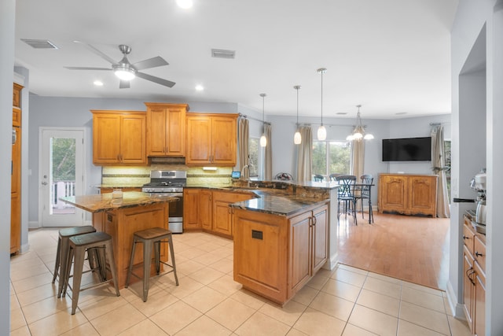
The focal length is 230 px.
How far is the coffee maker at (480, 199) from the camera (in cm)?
156.3
